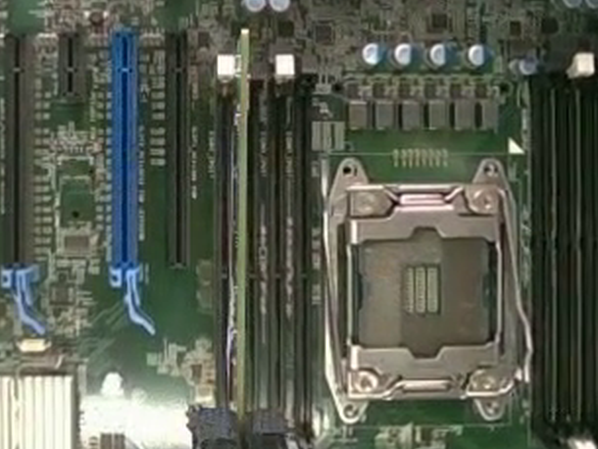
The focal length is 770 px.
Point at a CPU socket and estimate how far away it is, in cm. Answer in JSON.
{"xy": [426, 322], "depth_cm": 30.4}
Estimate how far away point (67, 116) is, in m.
0.305
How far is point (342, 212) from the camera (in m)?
0.304
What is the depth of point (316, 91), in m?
0.307
